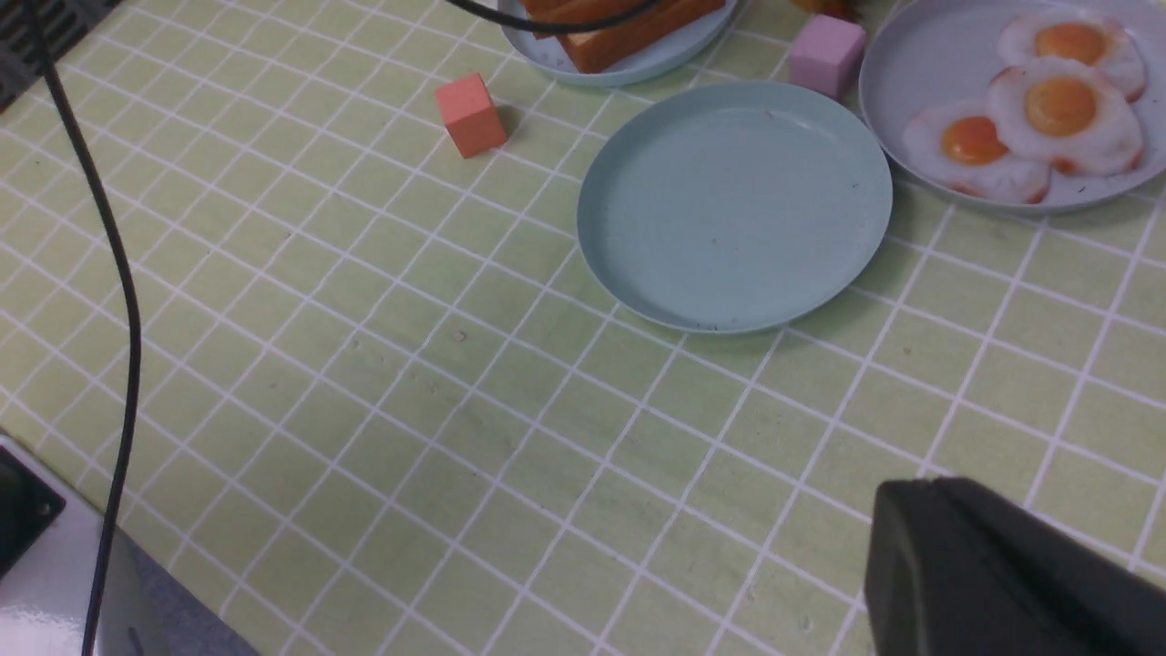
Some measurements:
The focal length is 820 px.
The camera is 0.42m above the tabletop.
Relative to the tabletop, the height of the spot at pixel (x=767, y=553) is 0.00m.
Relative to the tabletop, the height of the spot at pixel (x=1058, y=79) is 0.02m.
